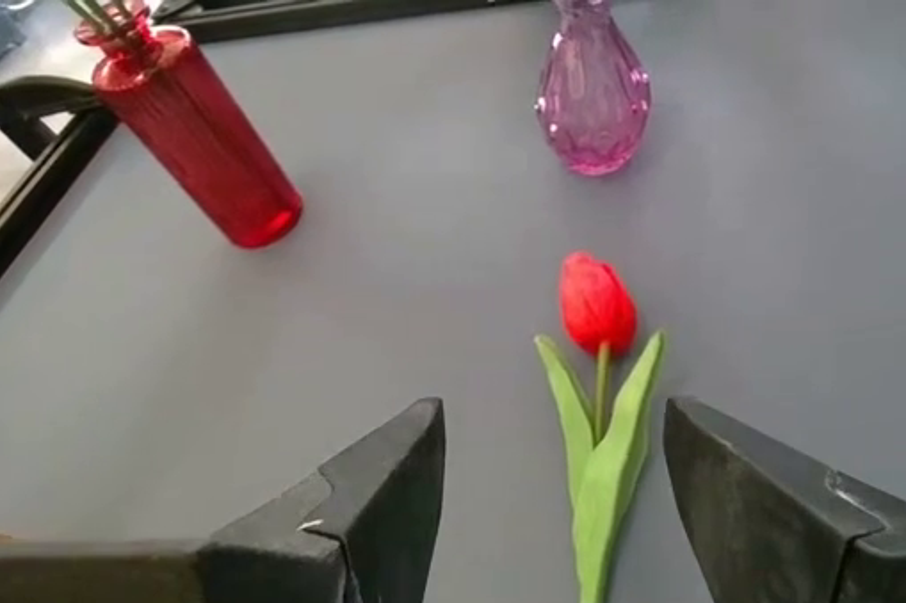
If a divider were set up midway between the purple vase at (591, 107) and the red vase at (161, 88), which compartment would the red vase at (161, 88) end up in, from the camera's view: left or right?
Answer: left
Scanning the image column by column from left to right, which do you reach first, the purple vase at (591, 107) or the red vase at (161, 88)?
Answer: the red vase
